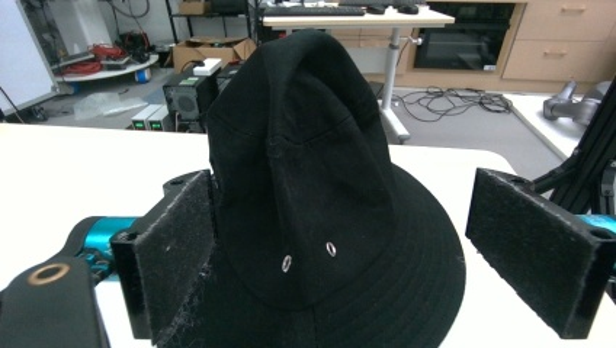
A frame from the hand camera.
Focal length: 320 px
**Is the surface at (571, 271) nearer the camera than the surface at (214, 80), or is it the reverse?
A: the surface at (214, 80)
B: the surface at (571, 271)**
B

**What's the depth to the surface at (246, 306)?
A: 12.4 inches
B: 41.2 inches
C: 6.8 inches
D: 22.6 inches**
C

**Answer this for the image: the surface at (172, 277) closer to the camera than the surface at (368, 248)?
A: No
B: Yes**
B

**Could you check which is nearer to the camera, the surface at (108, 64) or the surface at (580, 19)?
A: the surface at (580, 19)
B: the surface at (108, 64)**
A

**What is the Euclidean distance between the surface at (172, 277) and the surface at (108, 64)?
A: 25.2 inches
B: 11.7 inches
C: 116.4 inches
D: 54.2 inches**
C

